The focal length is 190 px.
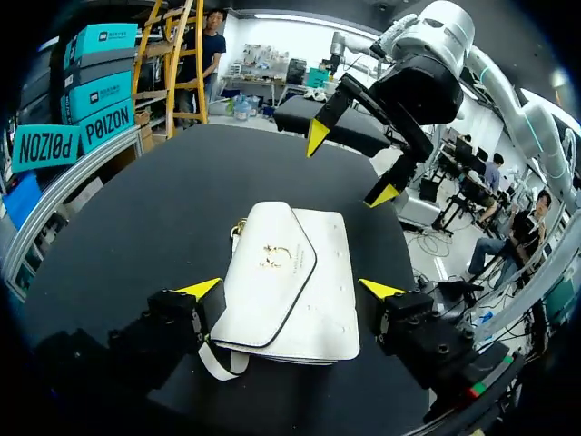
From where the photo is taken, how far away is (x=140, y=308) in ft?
0.54

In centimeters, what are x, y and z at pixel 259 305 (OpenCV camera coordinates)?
(-2.9, 8.4, 16.6)

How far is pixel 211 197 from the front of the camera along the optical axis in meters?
0.34

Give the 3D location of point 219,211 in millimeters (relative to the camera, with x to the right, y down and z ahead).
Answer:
(-125, -9, 322)

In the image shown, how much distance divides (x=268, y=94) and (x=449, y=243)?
188.80 inches

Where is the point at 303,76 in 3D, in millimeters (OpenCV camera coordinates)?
(322, -3341, 3717)

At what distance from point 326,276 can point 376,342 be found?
0.13 m

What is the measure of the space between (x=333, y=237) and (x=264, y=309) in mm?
132

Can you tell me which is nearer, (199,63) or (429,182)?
(199,63)

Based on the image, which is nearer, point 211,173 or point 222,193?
point 222,193

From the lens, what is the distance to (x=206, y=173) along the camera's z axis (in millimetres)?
402

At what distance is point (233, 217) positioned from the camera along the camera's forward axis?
12.52 inches

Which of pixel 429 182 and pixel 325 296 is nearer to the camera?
pixel 325 296

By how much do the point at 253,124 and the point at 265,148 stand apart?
132.49 inches

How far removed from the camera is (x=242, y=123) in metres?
3.43

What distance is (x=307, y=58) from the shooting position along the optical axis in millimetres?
3461

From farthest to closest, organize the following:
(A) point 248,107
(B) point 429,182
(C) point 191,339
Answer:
(A) point 248,107, (B) point 429,182, (C) point 191,339

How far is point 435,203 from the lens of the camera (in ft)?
5.03

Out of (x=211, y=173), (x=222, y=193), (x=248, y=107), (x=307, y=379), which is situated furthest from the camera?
(x=248, y=107)

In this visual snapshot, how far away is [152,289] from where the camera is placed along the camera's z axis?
0.19 metres

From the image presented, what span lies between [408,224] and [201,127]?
1924 millimetres

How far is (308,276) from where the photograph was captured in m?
0.20

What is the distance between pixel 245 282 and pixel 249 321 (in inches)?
1.64
